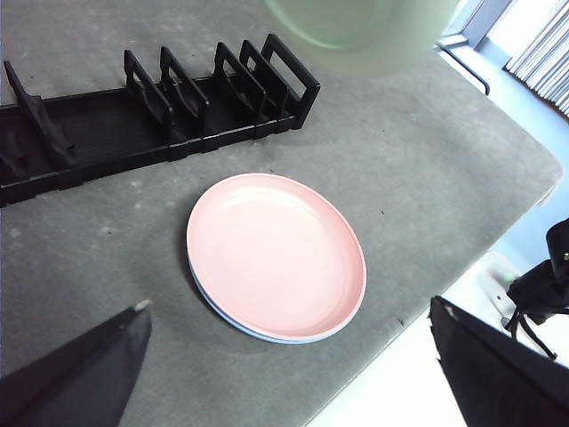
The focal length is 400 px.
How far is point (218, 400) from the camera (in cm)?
35.0
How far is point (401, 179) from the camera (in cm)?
63.0
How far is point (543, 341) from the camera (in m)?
0.52
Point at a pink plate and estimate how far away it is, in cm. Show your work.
Location: (276, 253)
Opposite edges: (195, 203), (356, 310)
Apparent size = √((356 − 195)² + (310 − 203)²) = 193 px
Physical size ≈ 19.9 cm
Distance from the camera = focal length × physical size / apparent size = 400 × 19.9 / 193 = 41.2 cm
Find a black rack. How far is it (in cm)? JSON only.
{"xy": [62, 142], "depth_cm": 43.8}
